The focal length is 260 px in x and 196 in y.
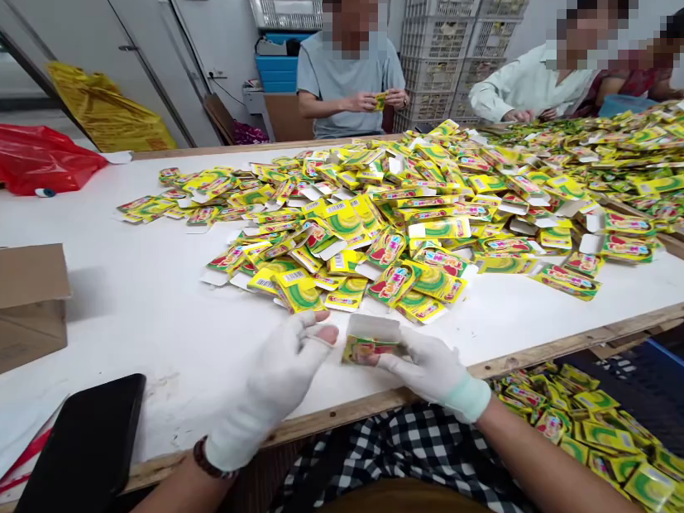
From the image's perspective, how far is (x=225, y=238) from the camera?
2.011ft

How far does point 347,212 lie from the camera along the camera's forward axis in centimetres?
47.7

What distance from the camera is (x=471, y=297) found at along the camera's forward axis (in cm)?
42.2

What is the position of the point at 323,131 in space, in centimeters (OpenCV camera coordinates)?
(-8.8, -86.5, 139.9)

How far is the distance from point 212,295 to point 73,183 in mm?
761

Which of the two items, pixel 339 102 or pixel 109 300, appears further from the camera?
pixel 339 102

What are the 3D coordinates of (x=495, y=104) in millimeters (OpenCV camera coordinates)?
(629, -820, 1028)

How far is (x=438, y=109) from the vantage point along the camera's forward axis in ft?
8.001

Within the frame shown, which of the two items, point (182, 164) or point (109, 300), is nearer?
point (109, 300)

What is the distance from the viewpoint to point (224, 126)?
2163 millimetres

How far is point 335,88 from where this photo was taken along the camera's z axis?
1.179 m

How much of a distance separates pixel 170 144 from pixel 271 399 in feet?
8.246

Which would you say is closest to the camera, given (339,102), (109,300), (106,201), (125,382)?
(125,382)

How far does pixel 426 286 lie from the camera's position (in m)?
0.417

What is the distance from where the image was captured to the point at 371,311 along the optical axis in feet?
1.434

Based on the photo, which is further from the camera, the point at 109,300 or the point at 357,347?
the point at 109,300

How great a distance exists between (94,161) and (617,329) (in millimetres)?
1459

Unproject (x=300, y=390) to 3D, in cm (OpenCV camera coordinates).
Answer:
(-3.5, 15.5, 23.1)

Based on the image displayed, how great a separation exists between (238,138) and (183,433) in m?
2.708

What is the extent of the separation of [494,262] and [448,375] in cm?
31.5

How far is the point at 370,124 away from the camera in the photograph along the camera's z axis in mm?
1322

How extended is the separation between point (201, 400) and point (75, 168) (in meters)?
1.005

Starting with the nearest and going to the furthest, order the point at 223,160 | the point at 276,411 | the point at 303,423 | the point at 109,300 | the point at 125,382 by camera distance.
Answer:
the point at 276,411
the point at 303,423
the point at 125,382
the point at 109,300
the point at 223,160
